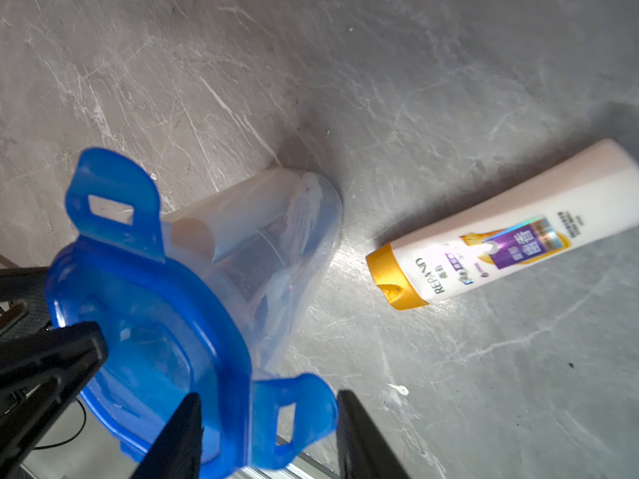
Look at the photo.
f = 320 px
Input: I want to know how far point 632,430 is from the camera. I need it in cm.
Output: approx. 21.5 cm
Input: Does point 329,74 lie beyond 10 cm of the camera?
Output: yes
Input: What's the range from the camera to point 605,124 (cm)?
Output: approx. 16.5 cm
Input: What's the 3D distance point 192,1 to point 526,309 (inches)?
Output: approx. 10.5 in
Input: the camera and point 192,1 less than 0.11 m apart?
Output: no
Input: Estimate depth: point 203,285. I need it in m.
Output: approx. 0.087 m
